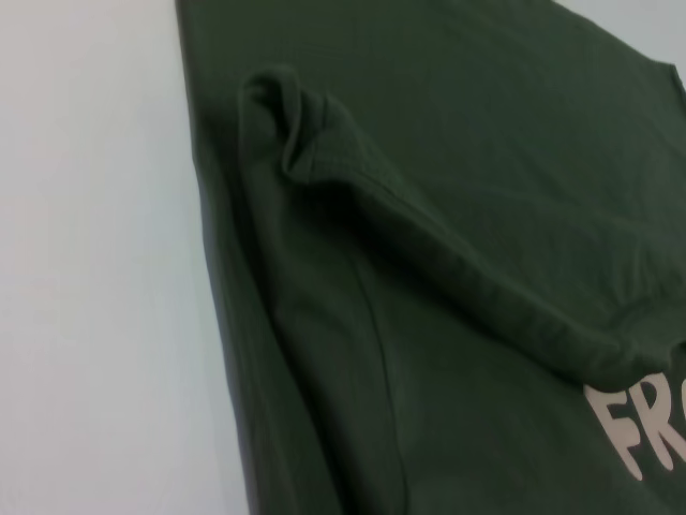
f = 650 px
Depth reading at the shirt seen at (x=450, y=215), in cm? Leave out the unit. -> 29.8
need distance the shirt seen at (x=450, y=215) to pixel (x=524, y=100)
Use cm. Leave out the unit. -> 14.5
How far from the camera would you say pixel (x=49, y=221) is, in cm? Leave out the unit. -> 18.4
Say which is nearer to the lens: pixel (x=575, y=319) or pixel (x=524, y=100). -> pixel (x=575, y=319)
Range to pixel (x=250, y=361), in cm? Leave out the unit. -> 19.7
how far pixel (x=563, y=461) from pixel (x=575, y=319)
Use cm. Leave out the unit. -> 8.1
